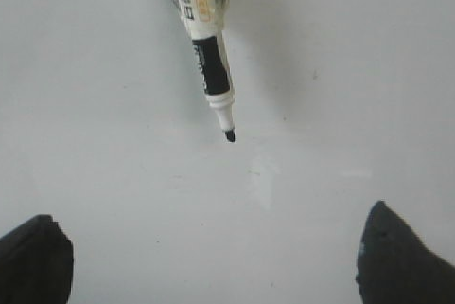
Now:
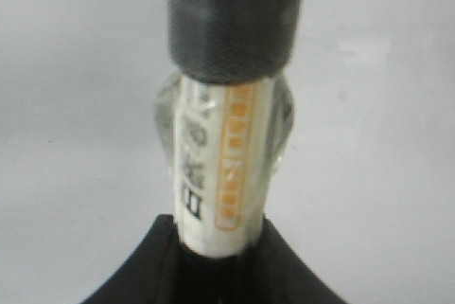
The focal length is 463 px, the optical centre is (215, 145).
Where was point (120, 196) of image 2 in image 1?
[161, 139]
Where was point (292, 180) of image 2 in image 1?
[281, 141]
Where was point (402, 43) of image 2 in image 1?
[349, 36]
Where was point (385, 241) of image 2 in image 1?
[350, 216]
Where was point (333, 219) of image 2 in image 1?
[310, 184]
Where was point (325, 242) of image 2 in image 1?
[304, 210]
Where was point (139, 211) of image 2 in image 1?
[172, 156]
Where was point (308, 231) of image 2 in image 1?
[292, 195]
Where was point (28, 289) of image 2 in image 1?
[74, 228]
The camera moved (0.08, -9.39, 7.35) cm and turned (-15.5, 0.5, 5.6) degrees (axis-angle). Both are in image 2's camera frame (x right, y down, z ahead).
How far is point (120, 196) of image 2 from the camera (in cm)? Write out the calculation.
Same point in image 1: (161, 139)
Lens distortion: small
Without the rotation = (161, 139) rotated by (15.5, -0.5, -5.6) degrees = (148, 16)
Shift in y = 16 - 196 = -180 px
Pixels from centre = 16 - 145 = -129 px
Depth = (focal length * move down - pixels from centre * move ahead) / shift = (463 * (-9.39) - (-129) * 7.35) / (-180) = (-4347.57 - (-948.15)) / (-180) = -3399.42 / (-180) = 18.9 cm
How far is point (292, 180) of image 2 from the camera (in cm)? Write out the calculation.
Same point in image 1: (281, 141)
Lens distortion: small
Without the rotation = (281, 141) rotated by (15.5, -0.5, -5.6) degrees = (273, 6)
Shift in y = 6 - 180 = -174 px
Pixels from centre = 6 - 145 = -139 px
Depth = (focal length * move down - pixels from centre * move ahead) / shift = (463 * (-9.39) - (-139) * 7.35) / (-174) = (-4347.57 - (-1021.65)) / (-174) = -3325.92 / (-174) = 19.1 cm
